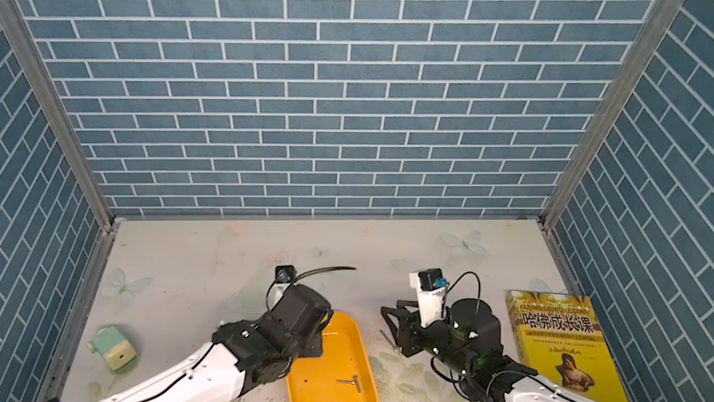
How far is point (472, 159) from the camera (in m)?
1.131
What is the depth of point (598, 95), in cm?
101.1
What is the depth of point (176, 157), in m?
1.124
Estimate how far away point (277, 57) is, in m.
0.932
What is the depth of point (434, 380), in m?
0.946
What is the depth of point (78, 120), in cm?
104.5
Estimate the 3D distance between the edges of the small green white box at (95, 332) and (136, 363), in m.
0.103
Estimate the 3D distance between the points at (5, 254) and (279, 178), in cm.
61.0
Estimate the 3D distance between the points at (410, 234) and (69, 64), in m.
0.857
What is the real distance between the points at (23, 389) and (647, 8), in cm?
140.2
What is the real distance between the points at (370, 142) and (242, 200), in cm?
36.9
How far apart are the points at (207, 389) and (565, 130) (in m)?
0.992
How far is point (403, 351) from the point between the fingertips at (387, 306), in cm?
11.0
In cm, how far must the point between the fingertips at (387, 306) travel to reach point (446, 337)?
14.8
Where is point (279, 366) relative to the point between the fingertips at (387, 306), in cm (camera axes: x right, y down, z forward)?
-18.2, 5.1, -26.2
